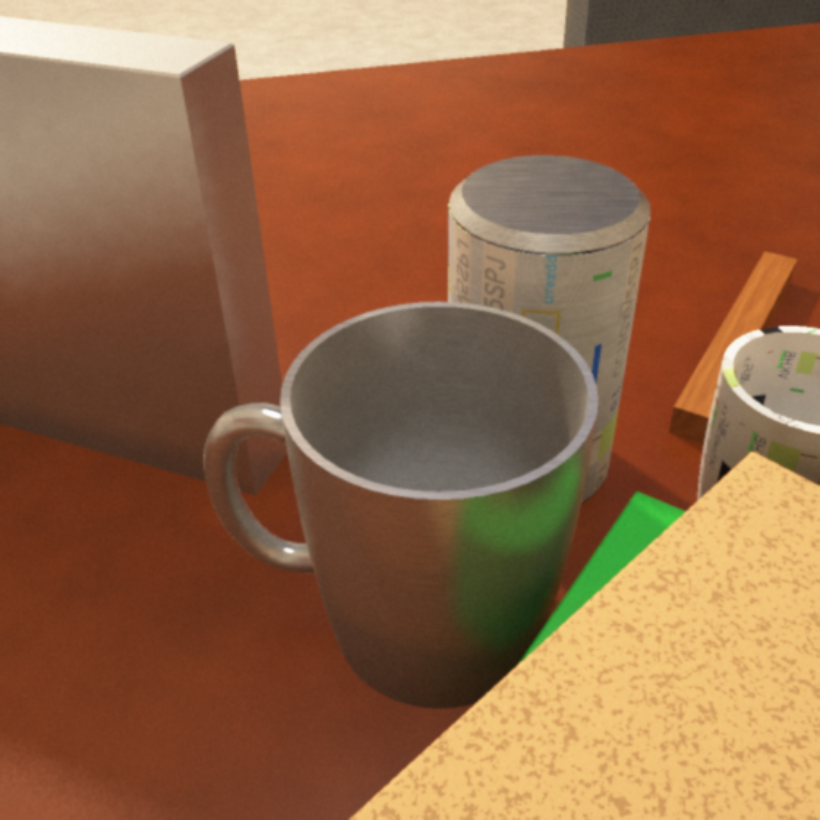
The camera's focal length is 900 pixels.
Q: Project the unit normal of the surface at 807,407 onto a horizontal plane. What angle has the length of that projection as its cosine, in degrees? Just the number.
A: 2
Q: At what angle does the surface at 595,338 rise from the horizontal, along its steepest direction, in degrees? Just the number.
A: 90
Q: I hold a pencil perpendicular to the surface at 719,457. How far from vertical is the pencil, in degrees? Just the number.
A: 88
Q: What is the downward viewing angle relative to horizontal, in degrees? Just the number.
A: 39
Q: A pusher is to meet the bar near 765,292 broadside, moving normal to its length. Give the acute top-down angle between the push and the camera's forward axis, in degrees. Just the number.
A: 59
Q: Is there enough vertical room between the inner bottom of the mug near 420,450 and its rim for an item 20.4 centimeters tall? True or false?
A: false
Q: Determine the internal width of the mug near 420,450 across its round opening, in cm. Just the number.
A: 8.2
